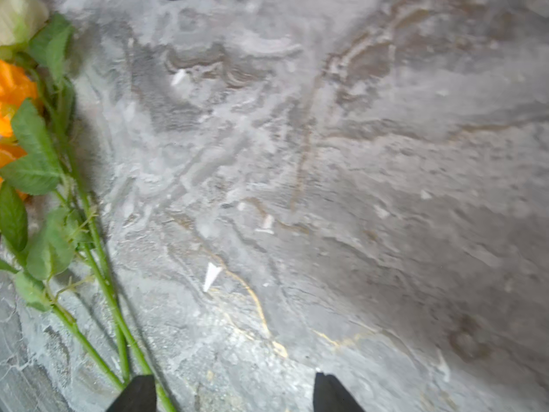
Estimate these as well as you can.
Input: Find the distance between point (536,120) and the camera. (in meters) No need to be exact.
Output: About 0.14 m
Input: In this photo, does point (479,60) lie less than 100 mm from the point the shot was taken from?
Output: No
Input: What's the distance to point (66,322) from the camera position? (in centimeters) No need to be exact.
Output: About 21 cm
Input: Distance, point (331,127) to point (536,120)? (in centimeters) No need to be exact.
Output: About 8 cm
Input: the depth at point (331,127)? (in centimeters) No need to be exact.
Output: About 17 cm
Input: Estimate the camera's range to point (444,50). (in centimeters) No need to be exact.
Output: About 15 cm
